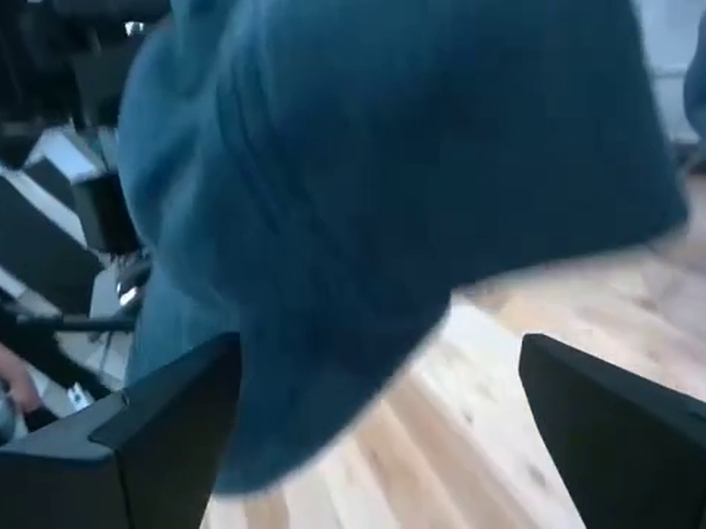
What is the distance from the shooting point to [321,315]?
106 millimetres

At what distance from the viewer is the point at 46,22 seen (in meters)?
0.194

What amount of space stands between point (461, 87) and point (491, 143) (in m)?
0.011

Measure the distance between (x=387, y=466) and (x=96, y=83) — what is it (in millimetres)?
359

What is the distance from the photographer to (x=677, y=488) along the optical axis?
0.215 ft

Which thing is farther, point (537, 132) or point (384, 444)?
point (384, 444)

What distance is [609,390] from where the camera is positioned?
0.078 meters

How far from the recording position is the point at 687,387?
328 mm

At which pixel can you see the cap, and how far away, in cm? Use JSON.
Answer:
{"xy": [408, 191], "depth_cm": 8.9}

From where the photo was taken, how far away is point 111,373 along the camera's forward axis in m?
0.785

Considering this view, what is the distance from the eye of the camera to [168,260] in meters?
0.110

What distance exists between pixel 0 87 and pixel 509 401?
1.274ft

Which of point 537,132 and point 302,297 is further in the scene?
point 302,297

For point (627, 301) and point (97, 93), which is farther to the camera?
point (627, 301)

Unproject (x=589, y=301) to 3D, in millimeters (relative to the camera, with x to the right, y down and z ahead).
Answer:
(204, 33, 422)

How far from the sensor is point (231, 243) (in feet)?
0.334

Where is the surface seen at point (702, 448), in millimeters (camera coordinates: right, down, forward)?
(44, 23, 61)

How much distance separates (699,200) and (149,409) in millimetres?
503
